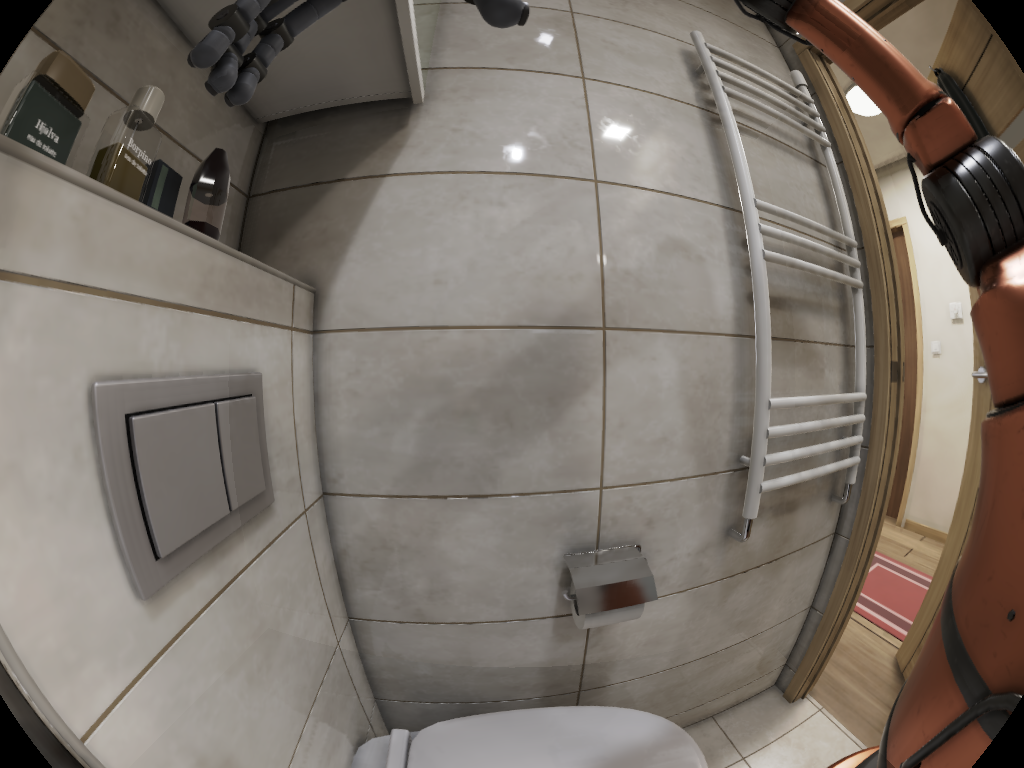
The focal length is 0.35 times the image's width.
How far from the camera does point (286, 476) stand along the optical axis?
1.255 ft

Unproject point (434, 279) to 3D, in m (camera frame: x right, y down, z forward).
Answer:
(-0.112, -0.151, 0.499)

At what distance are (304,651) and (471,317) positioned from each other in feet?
1.736

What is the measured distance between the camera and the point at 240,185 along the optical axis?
0.419m

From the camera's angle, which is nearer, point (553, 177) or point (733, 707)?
point (553, 177)

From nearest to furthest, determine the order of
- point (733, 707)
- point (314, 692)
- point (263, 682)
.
point (263, 682) → point (314, 692) → point (733, 707)

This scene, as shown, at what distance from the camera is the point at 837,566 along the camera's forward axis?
1.981 feet

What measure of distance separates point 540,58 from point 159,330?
2.420 feet

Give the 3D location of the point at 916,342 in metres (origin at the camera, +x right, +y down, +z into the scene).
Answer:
(2.698, -0.277, 1.291)

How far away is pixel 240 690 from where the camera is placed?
0.182 m

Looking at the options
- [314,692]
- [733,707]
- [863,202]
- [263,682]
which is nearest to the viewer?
[263,682]

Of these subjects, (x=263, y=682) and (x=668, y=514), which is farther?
(x=668, y=514)

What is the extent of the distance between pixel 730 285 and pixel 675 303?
0.445 feet

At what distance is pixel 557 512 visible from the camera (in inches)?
21.20

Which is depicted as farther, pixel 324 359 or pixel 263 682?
pixel 324 359

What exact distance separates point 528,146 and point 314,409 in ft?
1.760

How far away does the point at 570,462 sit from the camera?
53.6 cm

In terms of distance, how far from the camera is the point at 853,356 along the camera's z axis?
0.614 metres

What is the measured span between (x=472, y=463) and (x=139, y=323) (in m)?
0.448

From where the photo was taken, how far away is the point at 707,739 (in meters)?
0.558

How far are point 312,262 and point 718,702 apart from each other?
4.788 ft

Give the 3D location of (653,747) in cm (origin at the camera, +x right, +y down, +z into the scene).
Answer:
(22.7, 58.4, 33.4)

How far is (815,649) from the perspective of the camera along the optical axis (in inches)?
22.45
